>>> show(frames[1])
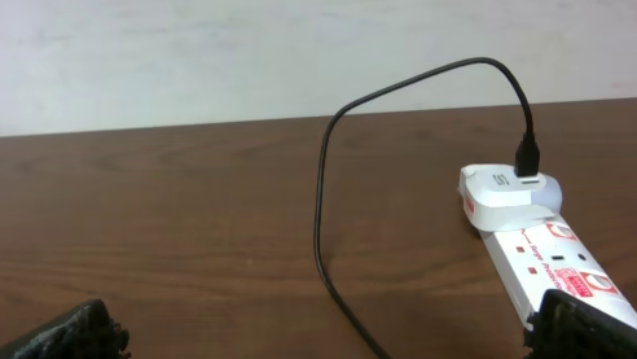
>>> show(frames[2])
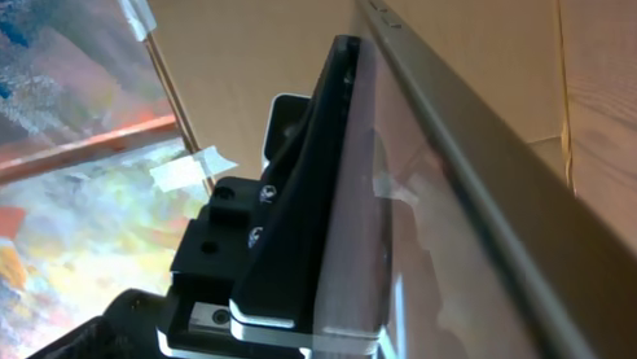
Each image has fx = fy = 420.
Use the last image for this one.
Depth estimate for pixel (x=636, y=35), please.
43.0 cm.

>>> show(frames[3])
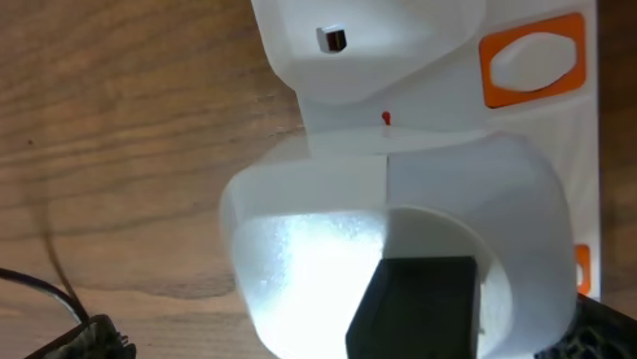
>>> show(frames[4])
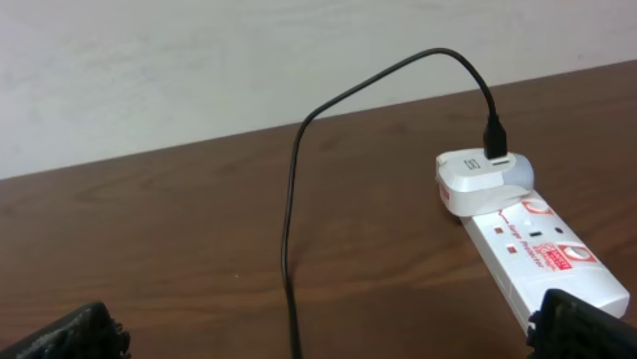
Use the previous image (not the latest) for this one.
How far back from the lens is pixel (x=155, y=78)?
14.3 cm.

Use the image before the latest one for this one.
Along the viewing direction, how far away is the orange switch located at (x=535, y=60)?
8.6 cm.

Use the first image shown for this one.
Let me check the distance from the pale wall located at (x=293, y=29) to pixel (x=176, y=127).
22.7 cm.

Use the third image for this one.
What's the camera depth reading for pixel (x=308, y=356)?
9.5 cm.

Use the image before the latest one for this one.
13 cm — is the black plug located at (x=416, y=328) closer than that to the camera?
Yes.

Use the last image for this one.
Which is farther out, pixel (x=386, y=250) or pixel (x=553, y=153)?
Pixel (x=553, y=153).

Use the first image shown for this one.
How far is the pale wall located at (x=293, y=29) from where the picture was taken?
55.1 cm.

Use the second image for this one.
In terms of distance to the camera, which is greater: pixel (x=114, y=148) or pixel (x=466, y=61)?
Pixel (x=114, y=148).

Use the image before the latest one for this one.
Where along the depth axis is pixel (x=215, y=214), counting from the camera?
15.8 cm.

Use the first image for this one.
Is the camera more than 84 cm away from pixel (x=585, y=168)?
No.

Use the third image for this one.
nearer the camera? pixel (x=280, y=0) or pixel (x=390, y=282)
Pixel (x=390, y=282).

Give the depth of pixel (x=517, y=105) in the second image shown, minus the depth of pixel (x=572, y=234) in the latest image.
35.5 cm.

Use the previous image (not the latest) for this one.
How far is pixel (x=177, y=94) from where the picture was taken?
14.2 cm.

